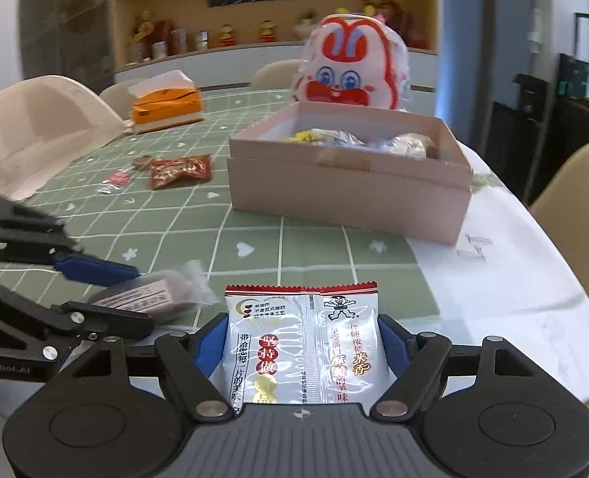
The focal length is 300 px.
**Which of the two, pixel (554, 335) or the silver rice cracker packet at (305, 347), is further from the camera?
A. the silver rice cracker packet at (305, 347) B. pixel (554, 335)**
B

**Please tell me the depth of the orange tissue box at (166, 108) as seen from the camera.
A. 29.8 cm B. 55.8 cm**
B

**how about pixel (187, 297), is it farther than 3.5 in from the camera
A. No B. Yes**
B

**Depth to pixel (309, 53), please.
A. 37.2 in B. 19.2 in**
B

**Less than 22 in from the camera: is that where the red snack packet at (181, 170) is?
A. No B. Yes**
B

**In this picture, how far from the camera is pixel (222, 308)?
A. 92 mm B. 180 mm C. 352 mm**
B

